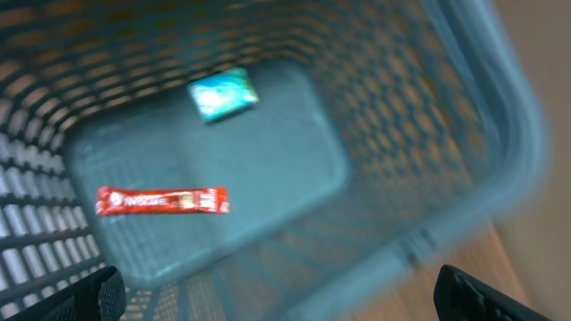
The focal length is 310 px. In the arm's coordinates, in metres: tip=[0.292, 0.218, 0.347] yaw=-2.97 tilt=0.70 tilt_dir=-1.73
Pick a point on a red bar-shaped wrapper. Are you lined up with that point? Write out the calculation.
Red bar-shaped wrapper: at (161, 200)
Spot straight below the gripper: (212, 247)
Offset right in the image ≈ -0.067 m
Offset up in the image ≈ 0.057 m
Image right, in the arm's axes = (cos(yaw), sin(yaw)) = (cos(-2.97), sin(-2.97)) = (-0.985, -0.171)
Image up, in the arm's axes = (-sin(yaw), cos(yaw)) = (0.171, -0.985)
Move = offset right × image right + offset up × image up = -0.067 × (-0.985, -0.171) + 0.057 × (0.171, -0.985) = (0.076, -0.045) m
Goal = tip + move = (0.292, 0.218) + (0.076, -0.045) = (0.368, 0.173) m
Length of the move = √(0.076² + (-0.045)²) = 0.088 m
Lined up (within 0.02 m)? 0.088 ≥ 0.02, so no
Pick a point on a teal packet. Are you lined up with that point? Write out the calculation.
Teal packet: at (221, 93)
Spot straight below the gripper: (212, 247)
Offset right in the image ≈ 0.000 m
Offset up in the image ≈ 0.202 m
Image right, in the arm's axes = (cos(yaw), sin(yaw)) = (cos(-2.97), sin(-2.97)) = (-0.985, -0.171)
Image up, in the arm's axes = (-sin(yaw), cos(yaw)) = (0.171, -0.985)
Move = offset right × image right + offset up × image up = 0.000 × (-0.985, -0.171) + 0.202 × (0.171, -0.985) = (0.035, -0.199) m
Goal = tip + move = (0.292, 0.218) + (0.035, -0.199) = (0.327, 0.019) m
Length of the move = √(0.035² + (-0.199)²) = 0.202 m
Lined up (within 0.02 m)? 0.202 ≥ 0.02, so no
